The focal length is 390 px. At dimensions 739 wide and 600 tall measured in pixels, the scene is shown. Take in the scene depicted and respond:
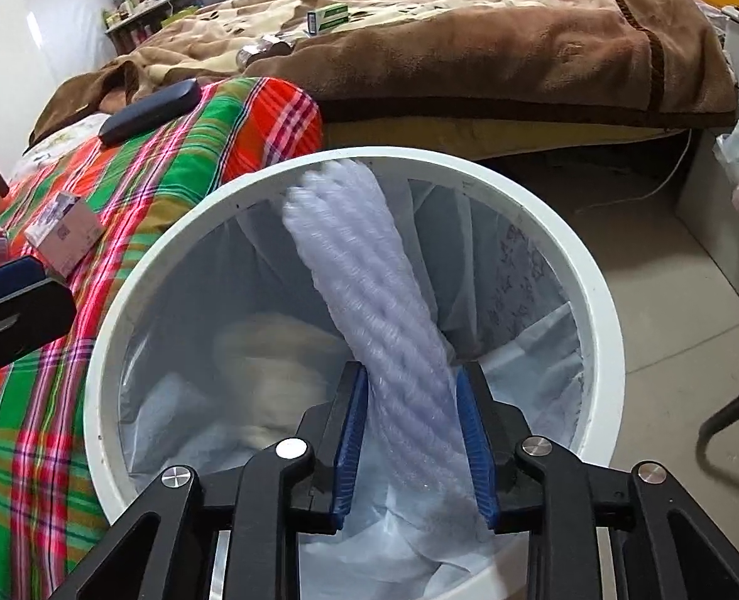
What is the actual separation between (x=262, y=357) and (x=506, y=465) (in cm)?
19.8

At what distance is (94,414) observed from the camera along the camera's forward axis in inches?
5.44

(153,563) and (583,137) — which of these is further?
(583,137)

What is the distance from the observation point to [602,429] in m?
0.10

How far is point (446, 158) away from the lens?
7.71 inches

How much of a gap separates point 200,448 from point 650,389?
687mm

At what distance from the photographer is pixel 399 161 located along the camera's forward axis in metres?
0.21

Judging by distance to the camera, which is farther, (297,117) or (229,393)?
(297,117)

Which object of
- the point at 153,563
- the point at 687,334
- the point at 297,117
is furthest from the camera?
the point at 687,334

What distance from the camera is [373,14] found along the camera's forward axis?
0.71m

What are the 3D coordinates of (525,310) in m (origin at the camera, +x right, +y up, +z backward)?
(0.082, -0.006, -0.193)

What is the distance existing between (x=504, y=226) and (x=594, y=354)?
87 mm

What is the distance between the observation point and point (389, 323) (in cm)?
10.9

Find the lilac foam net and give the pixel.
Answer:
[367, 271]

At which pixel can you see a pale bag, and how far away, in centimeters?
(273, 359), 24.9 centimeters

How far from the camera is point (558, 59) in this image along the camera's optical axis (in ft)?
1.61

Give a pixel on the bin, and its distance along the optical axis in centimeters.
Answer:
[599, 303], 12.8 centimeters

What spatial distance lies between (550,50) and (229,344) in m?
0.63

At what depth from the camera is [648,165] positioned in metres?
0.64

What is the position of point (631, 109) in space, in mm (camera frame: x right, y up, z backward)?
(470, 346, -523)
